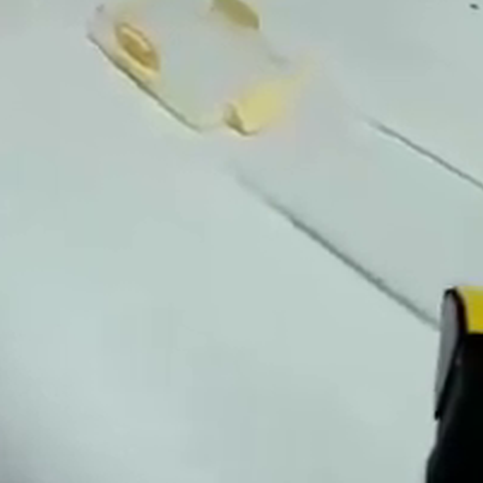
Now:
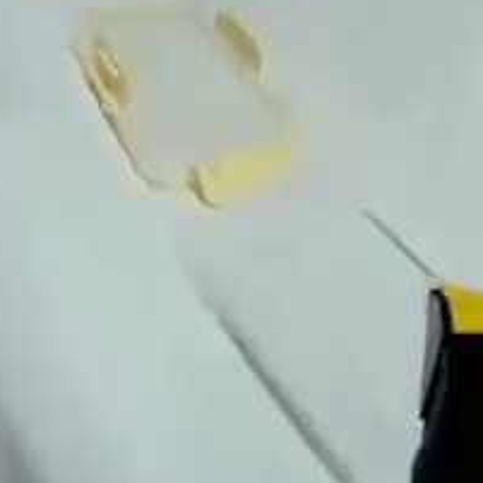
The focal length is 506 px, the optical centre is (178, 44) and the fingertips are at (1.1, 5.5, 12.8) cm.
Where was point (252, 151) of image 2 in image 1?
[272, 88]
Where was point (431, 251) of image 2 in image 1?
[437, 145]
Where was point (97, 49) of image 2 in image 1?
[122, 31]
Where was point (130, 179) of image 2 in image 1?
[177, 129]
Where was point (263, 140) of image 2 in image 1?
[278, 79]
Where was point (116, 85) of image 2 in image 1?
[148, 57]
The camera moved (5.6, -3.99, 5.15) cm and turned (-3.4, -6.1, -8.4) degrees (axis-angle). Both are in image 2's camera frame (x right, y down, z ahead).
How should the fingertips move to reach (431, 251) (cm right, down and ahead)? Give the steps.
In image 1: (437, 145)
Lens distortion: too large to triangulate
Depth by eye ≈ 24.3 cm
Right of the camera ≈ 14.3 cm
Down from the camera ≈ 11.7 cm
Offset = (right, down, depth) - fingertips = (14.3, 11.7, 24.3) - (1.1, 5.5, 12.8) = (13.2, 6.2, 11.5) cm
Between the fingers? no
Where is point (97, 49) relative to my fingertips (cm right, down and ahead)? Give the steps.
In image 1: (122, 31)
Lens distortion: small
Corrected for the turn = (122, 31) rotated by (3.4, 6.1, 8.4) degrees = (181, -3)
Shift in x = 181 - 97 = 84 px
Pixels from centre = 181 - 178 = 3 px
Depth = (focal length * move right - pixels from centre * move ahead) / shift = (506 * 5.6 - 3 * 5.15) / 84 = (2833.6 - 15.45) / 84 = 2818.15 / 84 = 33.5 cm
Right of the camera = (x - centre x) * depth / focal length = (97 - 178) * 33.5 / 506 = -5.4 cm
Down from the camera = (y - centre y) * depth / focal length = (49 - 44) * 33.5 / 506 = 0.3 cm
Offset = (right, down, depth) - fingertips = (-5.4, 0.3, 33.5) - (1.1, 5.5, 12.8) = (-6.5, -5.2, 20.7) cm
Between the fingers? no
